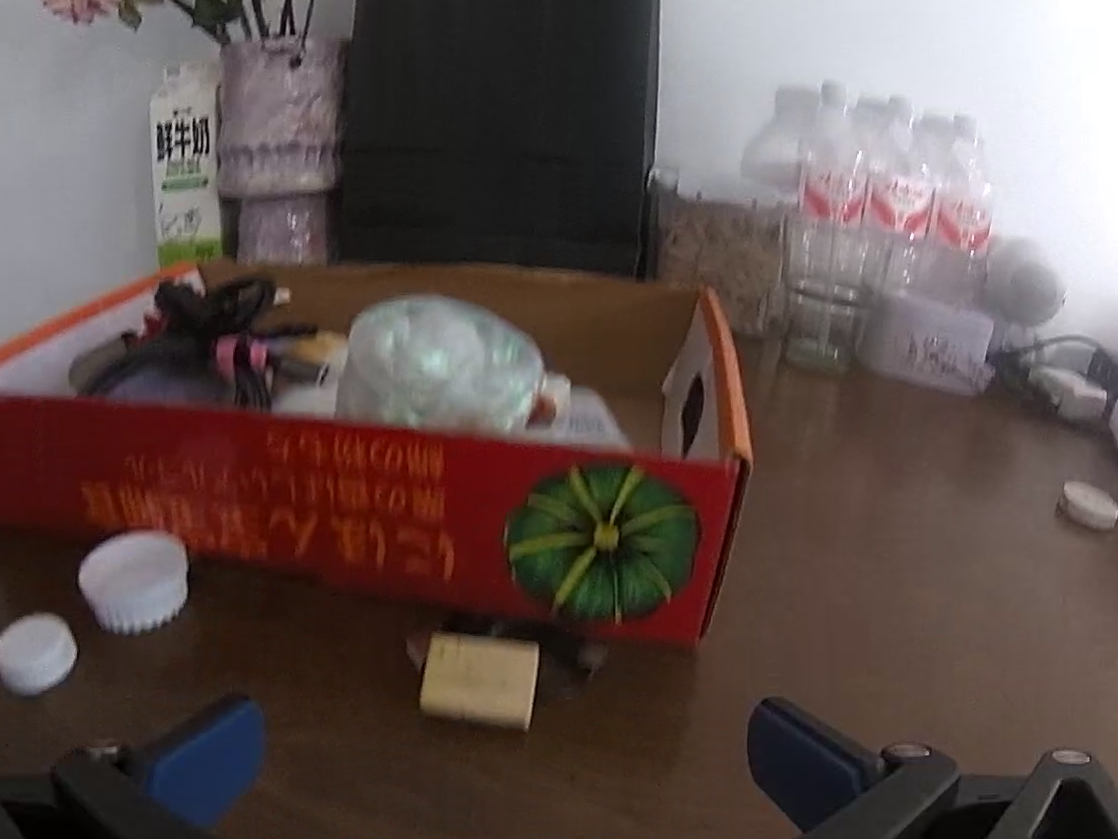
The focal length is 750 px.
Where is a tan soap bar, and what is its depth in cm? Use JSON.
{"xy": [474, 677], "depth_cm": 21.0}
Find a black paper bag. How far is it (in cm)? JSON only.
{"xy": [502, 62], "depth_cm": 51.2}
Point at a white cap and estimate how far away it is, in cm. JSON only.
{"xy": [135, 578], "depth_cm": 23.9}
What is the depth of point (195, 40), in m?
0.642
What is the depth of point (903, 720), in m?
0.216
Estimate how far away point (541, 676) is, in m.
0.230
